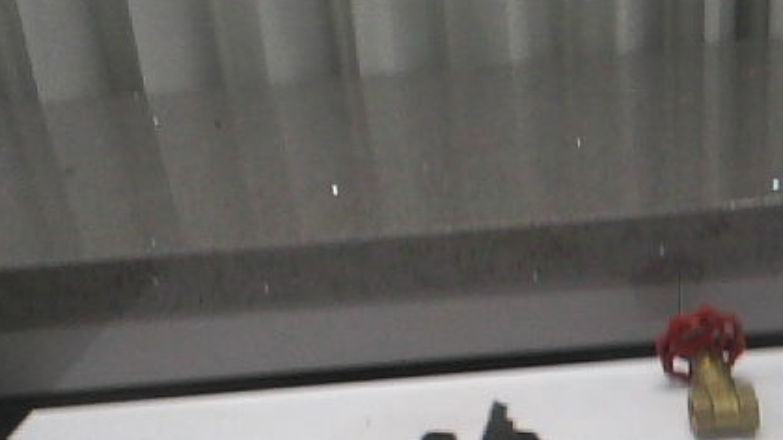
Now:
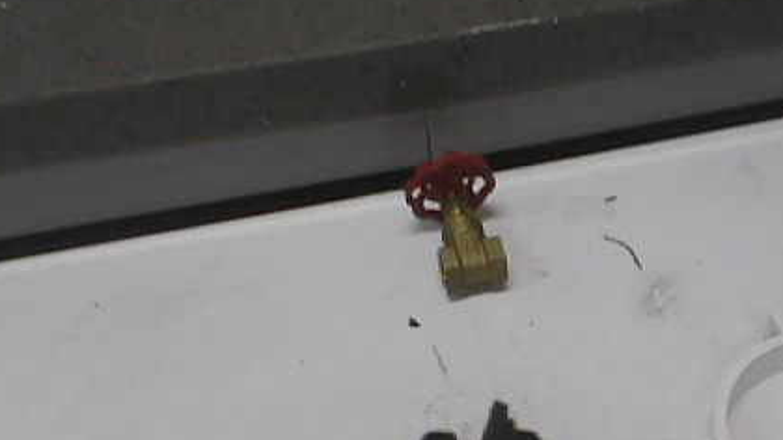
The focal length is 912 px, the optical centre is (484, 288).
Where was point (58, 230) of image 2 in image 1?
[344, 366]
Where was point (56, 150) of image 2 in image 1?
[360, 288]
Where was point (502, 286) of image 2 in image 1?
[753, 435]
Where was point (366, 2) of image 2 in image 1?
[633, 189]
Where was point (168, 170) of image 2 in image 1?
[446, 318]
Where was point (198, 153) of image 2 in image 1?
[473, 304]
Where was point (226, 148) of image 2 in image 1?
[498, 301]
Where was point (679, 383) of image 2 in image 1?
out of view
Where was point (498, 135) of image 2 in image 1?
[749, 314]
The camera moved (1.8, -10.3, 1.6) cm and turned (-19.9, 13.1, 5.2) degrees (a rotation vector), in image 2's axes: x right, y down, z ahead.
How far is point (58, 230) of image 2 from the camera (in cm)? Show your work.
In image 1: (344, 366)
Lens distortion: small
With the camera's turn undone = (344, 366) rotated by (19.9, -13.1, -5.2) degrees = (102, 61)
Parallax in y = 61 - 230 = -169 px
Pixels from centre = 61 - 288 = -227 px
Depth = (focal length * move down - pixels from centre * move ahead) / parallax = (912 * (-10.3) - (-227) * 1.6) / (-169) = (-9393.6 - (-363.2)) / (-169) = -9030.4 / (-169) = 53.4 cm
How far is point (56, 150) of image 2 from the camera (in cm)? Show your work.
In image 1: (360, 288)
Lens distortion: small
With the camera's turn undone = (360, 288) rotated by (19.9, -13.1, -5.2) degrees = (104, -30)
Parallax in y = -30 - 150 = -180 px
Pixels from centre = -30 - 288 = -318 px
Depth = (focal length * move down - pixels from centre * move ahead) / parallax = (912 * (-10.3) - (-318) * 1.6) / (-180) = (-9393.6 - (-508.8)) / (-180) = -8884.8 / (-180) = 49.4 cm
